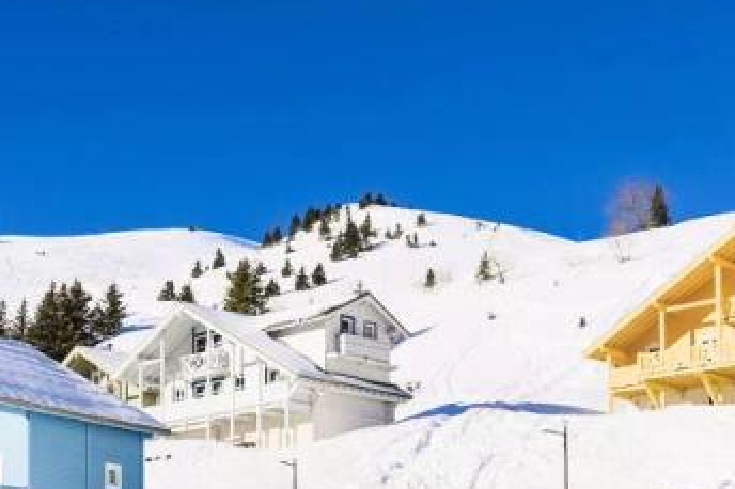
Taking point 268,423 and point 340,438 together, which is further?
point 268,423

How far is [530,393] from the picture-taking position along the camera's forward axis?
70.7 meters

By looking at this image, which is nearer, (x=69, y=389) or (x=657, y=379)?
(x=69, y=389)

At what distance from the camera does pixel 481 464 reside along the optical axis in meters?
50.7

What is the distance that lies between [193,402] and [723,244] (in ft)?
68.1

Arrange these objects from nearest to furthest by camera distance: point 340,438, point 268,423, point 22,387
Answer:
point 22,387
point 340,438
point 268,423

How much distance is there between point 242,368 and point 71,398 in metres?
24.3

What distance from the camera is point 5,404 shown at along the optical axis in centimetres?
4018

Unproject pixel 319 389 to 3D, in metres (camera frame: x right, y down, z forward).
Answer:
(-1.73, 5.23, 65.18)

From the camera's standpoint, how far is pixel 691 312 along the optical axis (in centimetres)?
6256

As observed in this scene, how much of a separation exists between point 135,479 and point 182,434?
83.7ft

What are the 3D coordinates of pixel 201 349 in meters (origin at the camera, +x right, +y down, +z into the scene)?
(-6.45, 4.08, 70.34)

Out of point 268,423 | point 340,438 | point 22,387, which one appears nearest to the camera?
point 22,387

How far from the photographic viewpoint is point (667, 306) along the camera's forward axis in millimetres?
61883

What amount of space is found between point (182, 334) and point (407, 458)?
2111cm

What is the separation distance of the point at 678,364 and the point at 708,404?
1618 millimetres

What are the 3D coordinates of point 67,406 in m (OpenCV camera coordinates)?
(-6.98, 3.78, 41.79)

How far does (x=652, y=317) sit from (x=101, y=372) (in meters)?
25.1

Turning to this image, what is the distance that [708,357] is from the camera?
59.2 meters

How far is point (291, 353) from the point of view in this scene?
6650cm

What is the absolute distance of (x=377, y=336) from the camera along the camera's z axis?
69510 mm

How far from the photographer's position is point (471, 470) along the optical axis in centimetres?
5033
